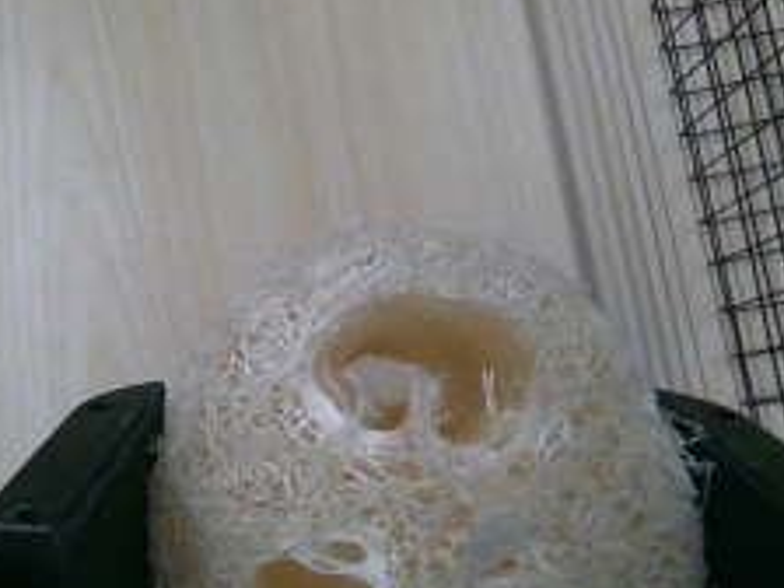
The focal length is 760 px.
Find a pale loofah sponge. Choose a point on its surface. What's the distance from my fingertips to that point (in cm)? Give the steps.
Where the fingertips would meet: at (384, 422), depth: about 11.2 cm
Pale loofah sponge: at (425, 526), depth: about 7.4 cm
Ahead = object depth - fingertip depth = 7.4 - 11.2 = -3.8 cm
Right of the fingertips: about 0.1 cm
Down from the fingertips: about 0.8 cm
Straight-line distance = sqrt(ahead^2 + right^2 + down^2) = sqrt((-3.8)^2 + 0.1^2 + 0.8^2) = 3.9 cm
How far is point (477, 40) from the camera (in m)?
0.22
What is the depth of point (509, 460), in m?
0.07
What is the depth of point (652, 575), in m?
0.08
